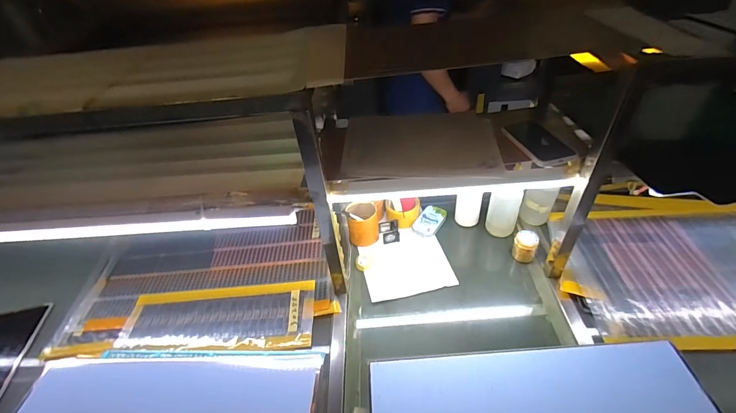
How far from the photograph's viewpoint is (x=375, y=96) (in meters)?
1.531

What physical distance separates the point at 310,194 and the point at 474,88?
131.8cm

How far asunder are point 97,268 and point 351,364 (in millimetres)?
744

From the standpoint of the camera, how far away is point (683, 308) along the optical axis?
73.0 centimetres

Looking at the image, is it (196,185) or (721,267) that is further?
(721,267)

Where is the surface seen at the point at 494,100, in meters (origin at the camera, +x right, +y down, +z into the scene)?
(0.629, -0.530, 1.725)

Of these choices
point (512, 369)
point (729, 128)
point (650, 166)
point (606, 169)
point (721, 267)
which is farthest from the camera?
point (650, 166)

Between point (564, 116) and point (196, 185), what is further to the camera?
point (564, 116)

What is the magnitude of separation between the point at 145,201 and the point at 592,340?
924mm

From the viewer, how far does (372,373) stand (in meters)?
0.677

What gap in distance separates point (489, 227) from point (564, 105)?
34.2 centimetres

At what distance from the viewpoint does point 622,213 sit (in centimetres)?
93.6

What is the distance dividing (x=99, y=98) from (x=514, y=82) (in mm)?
1678

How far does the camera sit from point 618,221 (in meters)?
0.921

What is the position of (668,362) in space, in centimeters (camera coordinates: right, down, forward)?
(55.7, 29.1, 64.4)

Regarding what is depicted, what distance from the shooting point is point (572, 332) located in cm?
72.8

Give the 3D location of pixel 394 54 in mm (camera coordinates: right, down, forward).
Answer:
(123, -703, 1607)

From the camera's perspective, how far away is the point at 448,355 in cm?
70.6

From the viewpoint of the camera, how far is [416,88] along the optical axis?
128.0 cm

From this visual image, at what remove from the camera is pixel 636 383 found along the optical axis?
0.645 meters

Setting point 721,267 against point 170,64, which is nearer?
point 170,64

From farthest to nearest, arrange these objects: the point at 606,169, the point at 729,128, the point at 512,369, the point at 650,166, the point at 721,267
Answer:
the point at 650,166
the point at 729,128
the point at 721,267
the point at 512,369
the point at 606,169

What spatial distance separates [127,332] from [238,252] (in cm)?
30.7
